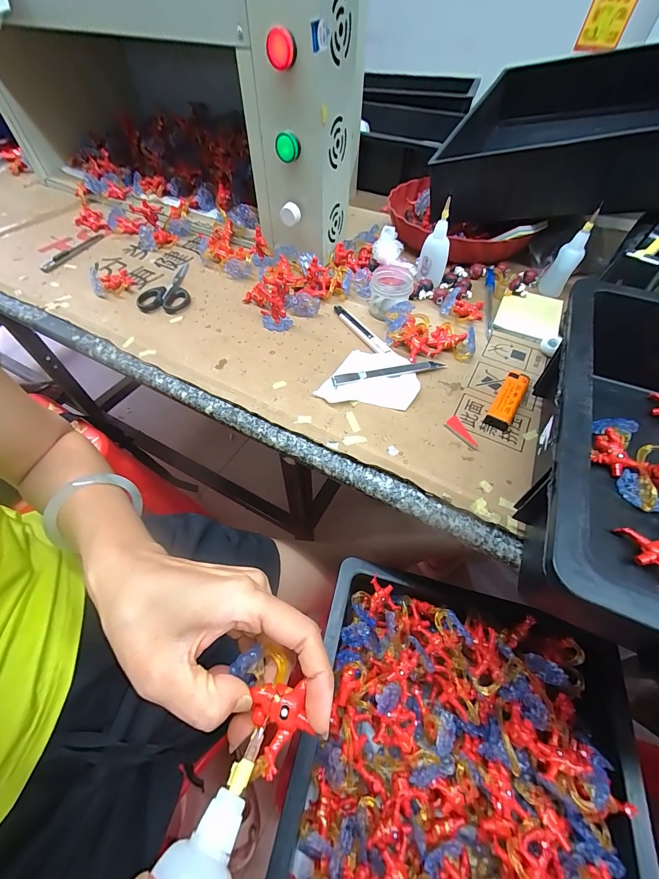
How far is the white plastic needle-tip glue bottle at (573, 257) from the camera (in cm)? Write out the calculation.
Edge pixels: (601, 204), (543, 296)
Actual size parallel to the image plane ~ 14.2 cm
Apparent size = sqrt((601 - 543)**2 + (296 - 204)**2) = 109 px
Focal length ~ 330 px
Distance = focal length * actual size / apparent size = 330 * 14.2 / 109 = 43.0 cm
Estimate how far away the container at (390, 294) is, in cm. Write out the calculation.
Edge pixels: (384, 265), (384, 320)
Actual size parallel to the image plane ~ 7.1 cm
Apparent size = 320 - 265 = 55 px
Distance = focal length * actual size / apparent size = 330 * 7.1 / 55 = 42.6 cm
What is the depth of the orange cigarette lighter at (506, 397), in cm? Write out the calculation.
Edge pixels: (520, 373), (495, 428)
Actual size parallel to the image plane ~ 6.4 cm
Apparent size = sqrt((520 - 495)**2 + (428 - 373)**2) = 60 px
Distance = focal length * actual size / apparent size = 330 * 6.4 / 60 = 35.2 cm
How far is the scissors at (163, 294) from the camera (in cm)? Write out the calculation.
Edge pixels: (136, 303), (188, 266)
Actual size parallel to the image plane ~ 8.9 cm
Apparent size = sqrt((188 - 136)**2 + (303 - 266)**2) = 64 px
Distance = focal length * actual size / apparent size = 330 * 8.9 / 64 = 45.9 cm
